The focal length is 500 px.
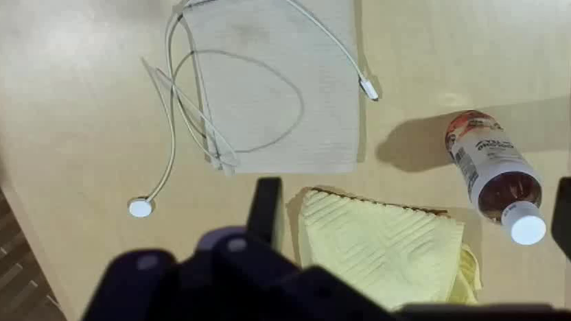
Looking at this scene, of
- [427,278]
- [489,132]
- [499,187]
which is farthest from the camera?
[427,278]

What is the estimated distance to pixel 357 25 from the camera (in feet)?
1.814

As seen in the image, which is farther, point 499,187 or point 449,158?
point 449,158

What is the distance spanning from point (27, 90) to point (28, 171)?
0.372 feet

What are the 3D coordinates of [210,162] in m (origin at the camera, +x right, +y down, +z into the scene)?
(-0.094, 0.003, 0.646)

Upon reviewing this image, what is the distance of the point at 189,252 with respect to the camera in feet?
2.330

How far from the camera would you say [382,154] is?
616 mm

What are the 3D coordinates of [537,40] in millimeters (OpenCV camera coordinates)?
(280, -134, 535)

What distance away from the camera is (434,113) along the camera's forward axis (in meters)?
0.587

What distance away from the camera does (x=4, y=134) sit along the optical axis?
66.5 centimetres

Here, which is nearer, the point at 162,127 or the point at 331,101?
the point at 331,101

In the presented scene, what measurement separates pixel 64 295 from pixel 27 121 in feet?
0.890

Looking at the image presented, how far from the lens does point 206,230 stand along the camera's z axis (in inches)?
27.24

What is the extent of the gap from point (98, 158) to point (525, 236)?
0.512 m

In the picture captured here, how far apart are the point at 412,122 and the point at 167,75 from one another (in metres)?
0.297

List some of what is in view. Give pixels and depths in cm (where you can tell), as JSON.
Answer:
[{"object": "upright bottle", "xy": [497, 175], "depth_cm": 44.7}, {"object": "yellow cloth", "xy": [379, 245], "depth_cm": 63.1}, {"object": "folded pale cloth", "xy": [324, 127], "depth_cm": 59.8}, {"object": "white cable", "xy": [172, 73]}]

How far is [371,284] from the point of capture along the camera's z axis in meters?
0.634

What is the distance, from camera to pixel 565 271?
2.168ft
